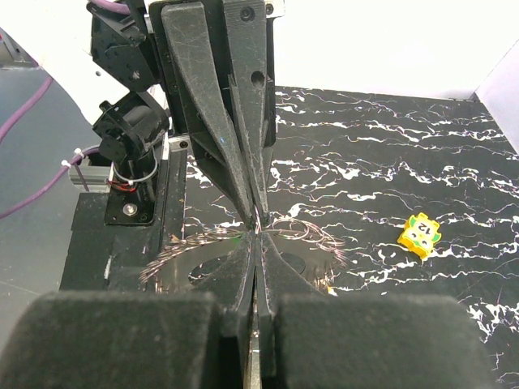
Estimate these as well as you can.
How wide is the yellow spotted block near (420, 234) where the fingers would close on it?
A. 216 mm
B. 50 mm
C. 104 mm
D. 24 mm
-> B
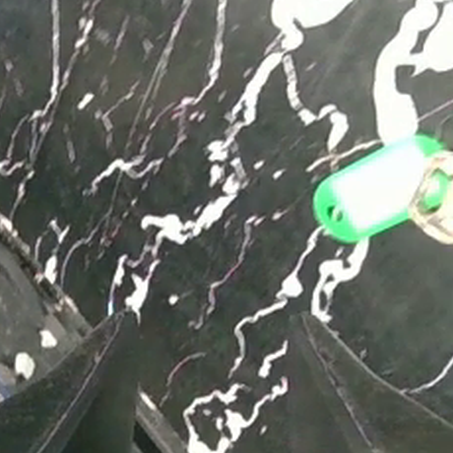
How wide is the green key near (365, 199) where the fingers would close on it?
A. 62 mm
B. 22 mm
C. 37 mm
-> B
